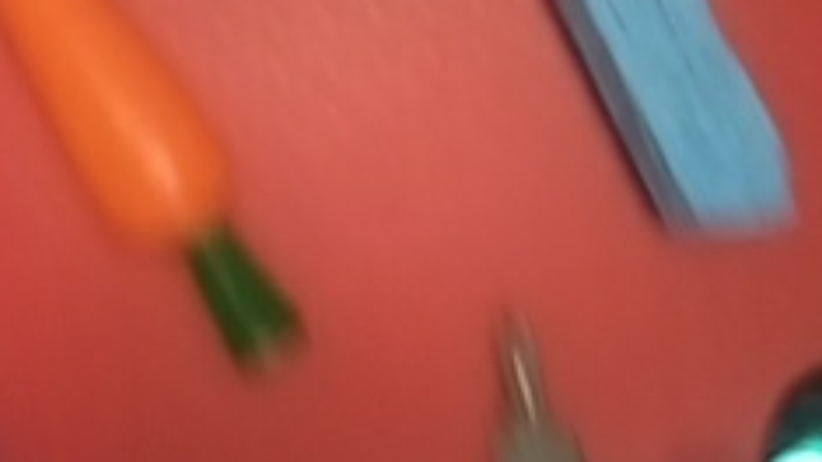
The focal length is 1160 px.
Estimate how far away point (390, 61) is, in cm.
26.3
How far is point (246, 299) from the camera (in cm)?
25.4
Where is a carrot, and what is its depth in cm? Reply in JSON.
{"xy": [96, 85], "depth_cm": 24.5}
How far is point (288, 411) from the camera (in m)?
0.262
